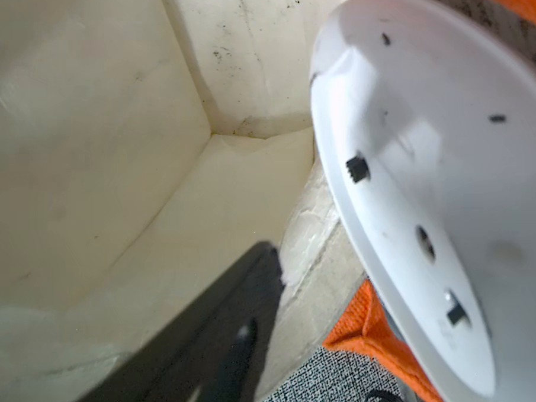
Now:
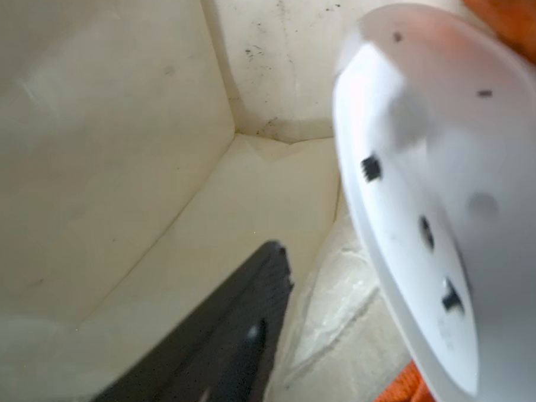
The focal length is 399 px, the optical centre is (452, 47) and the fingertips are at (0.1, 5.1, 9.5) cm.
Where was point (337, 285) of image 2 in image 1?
[297, 243]
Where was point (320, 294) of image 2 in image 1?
[285, 254]
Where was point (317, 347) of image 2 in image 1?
[285, 300]
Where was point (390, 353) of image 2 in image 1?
[341, 289]
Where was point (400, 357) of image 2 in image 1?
[349, 292]
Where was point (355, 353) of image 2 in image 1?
[314, 297]
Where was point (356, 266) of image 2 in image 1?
[311, 222]
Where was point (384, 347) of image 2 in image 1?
[335, 286]
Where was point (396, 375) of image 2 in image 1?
[346, 307]
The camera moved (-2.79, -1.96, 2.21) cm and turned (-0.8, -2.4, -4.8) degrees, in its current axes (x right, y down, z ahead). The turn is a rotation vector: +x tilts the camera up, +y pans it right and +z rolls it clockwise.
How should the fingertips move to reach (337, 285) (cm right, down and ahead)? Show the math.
Same point in image 1: (297, 243)
Lens distortion: small
Without the rotation = (297, 243) rotated by (0.8, 2.4, 4.8) degrees = (302, 220)
Disparity in y = 220 - 285 = -65 px
Pixels from centre = 220 - 47 = 173 px
Depth = (focal length · move down - pixels from centre · move ahead) / disparity = (399 · (-1.96) - 173 · 2.21) / (-65) = (-782.04 - 382.33) / (-65) = -1164.37 / (-65) = 17.9 cm
Right of the camera ≈ -5.2 cm
Down from the camera ≈ 10.0 cm
From the fingertips = (right, down, depth) - fingertips = (-5.2, 10.0, 17.9) - (0.1, 5.1, 9.5) = (-5.3, 4.9, 8.4) cm
If I closed now, would that point be between the fingertips? no
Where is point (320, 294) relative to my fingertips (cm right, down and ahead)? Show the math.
Same point in image 1: (285, 254)
Lens distortion: small
Without the rotation = (285, 254) rotated by (0.8, 2.4, 4.8) degrees = (289, 230)
Disparity in y = 230 - 294 = -64 px
Pixels from centre = 230 - 47 = 183 px
Depth = (focal length · move down - pixels from centre · move ahead) / disparity = (399 · (-1.96) - 183 · 2.21) / (-64) = (-782.04 - 404.43) / (-64) = -1186.47 / (-64) = 18.5 cm
Right of the camera ≈ -6.2 cm
Down from the camera ≈ 10.7 cm
From the fingertips = (right, down, depth) - fingertips = (-6.2, 10.7, 18.5) - (0.1, 5.1, 9.5) = (-6.3, 5.6, 9.0) cm
If I closed now, would that point be between the fingertips? no
